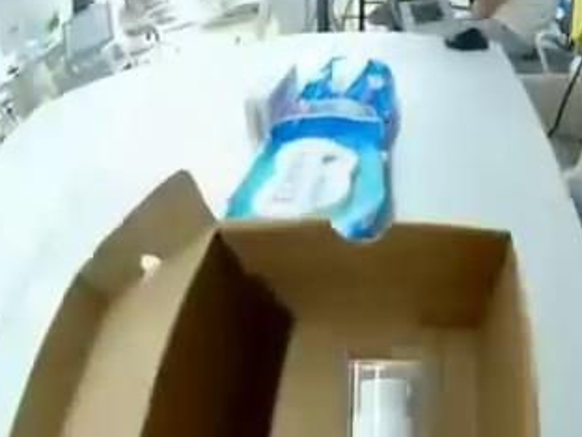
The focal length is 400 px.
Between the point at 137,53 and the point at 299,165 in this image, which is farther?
the point at 137,53

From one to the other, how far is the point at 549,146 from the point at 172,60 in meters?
0.753

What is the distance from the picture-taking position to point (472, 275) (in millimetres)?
195

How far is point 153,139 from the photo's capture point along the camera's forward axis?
525 mm

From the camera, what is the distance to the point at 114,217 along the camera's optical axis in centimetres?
41.1

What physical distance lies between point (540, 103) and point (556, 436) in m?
1.052

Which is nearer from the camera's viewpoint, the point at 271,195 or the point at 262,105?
the point at 271,195

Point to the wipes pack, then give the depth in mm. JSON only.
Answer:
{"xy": [321, 169], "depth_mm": 326}

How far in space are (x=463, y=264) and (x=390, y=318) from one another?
6.9 centimetres

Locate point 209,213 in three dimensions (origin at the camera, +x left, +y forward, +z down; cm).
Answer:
(4.5, 21.9, -0.4)

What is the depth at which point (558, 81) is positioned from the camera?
3.032 feet

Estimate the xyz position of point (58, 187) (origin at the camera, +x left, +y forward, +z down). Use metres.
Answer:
(0.344, 0.513, -0.070)

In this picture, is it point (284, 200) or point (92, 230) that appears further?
point (92, 230)

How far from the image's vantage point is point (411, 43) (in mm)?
651

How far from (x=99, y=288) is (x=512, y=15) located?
166.2 cm

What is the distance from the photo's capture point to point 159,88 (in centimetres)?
68.5

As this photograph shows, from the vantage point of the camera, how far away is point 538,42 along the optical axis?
1.221 metres

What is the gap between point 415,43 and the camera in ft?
2.130
